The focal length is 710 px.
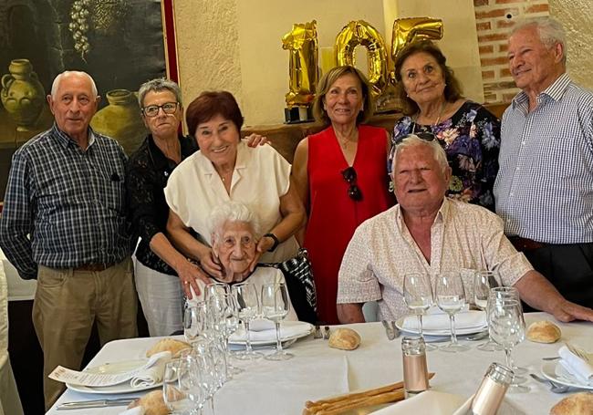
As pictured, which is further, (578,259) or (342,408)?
(578,259)

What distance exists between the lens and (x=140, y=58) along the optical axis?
4.62 metres

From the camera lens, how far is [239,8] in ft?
15.4

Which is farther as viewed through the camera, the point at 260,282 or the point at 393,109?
the point at 393,109

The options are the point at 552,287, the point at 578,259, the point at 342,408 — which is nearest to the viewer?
the point at 342,408

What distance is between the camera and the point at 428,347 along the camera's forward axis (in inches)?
77.0

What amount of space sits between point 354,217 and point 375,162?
0.91 feet

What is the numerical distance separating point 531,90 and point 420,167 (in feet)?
2.44

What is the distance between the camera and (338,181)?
10.7 feet

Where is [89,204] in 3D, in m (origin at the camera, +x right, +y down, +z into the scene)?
(-0.94, -0.01, 3.25)

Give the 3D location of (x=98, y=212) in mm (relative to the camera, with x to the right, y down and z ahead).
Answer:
(-905, 21, 3256)

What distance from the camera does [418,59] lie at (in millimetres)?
3225

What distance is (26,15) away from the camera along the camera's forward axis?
4.56 m

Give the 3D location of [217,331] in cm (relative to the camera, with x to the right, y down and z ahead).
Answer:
(-21, 33, 190)

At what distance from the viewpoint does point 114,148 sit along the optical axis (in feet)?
11.3

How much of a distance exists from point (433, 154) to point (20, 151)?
189cm

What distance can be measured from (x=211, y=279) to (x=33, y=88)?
263 centimetres

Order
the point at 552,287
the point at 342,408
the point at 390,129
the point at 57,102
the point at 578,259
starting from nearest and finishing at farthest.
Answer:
the point at 342,408, the point at 552,287, the point at 578,259, the point at 57,102, the point at 390,129

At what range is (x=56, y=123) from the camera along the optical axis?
332 cm

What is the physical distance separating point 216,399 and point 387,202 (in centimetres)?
176

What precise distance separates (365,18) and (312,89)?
684 mm

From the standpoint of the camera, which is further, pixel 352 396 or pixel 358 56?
pixel 358 56

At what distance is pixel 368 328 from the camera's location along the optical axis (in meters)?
2.19
